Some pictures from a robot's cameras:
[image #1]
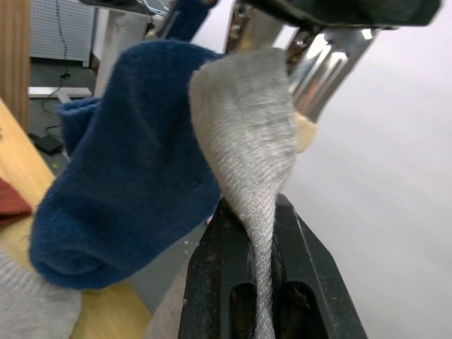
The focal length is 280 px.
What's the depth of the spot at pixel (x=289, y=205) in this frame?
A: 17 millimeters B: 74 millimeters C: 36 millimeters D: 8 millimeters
B
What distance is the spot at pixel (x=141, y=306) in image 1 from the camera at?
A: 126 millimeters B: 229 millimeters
B
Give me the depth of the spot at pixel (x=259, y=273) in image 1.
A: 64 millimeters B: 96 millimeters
A
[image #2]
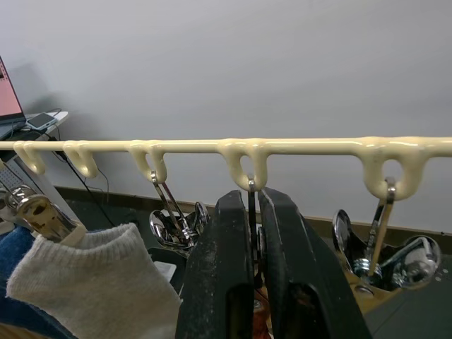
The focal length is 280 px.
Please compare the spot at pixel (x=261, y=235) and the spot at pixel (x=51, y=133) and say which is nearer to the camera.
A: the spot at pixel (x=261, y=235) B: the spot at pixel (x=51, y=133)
A
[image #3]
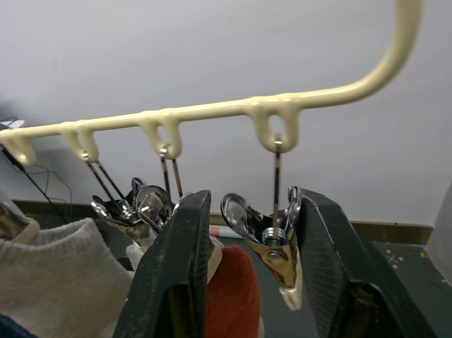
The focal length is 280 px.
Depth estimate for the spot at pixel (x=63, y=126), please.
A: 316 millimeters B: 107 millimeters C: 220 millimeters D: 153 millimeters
D
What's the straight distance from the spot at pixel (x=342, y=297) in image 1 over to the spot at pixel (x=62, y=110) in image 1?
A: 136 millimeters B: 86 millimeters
A
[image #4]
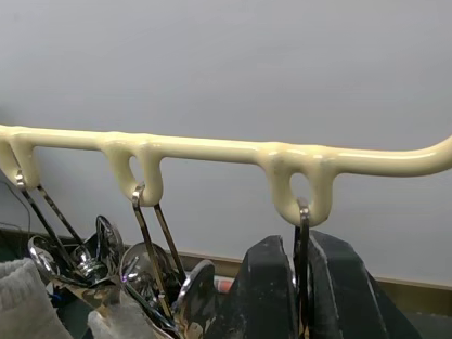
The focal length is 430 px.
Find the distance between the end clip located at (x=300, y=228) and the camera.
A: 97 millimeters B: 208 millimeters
A
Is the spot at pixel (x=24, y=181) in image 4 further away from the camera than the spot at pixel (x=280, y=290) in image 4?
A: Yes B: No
A
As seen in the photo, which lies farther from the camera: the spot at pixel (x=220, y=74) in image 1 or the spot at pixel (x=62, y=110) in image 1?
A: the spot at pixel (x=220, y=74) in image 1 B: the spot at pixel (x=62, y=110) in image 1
B
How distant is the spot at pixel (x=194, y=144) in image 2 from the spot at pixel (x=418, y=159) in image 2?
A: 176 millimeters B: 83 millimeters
B
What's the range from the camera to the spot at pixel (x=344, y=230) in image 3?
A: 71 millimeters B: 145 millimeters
A
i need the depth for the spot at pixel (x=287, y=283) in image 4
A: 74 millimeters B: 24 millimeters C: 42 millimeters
A
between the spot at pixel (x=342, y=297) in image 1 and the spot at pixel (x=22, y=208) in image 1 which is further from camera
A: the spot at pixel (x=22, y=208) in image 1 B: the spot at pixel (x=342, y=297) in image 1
A
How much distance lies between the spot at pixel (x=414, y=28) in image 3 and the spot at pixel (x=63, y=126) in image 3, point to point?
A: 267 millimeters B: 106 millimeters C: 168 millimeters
C
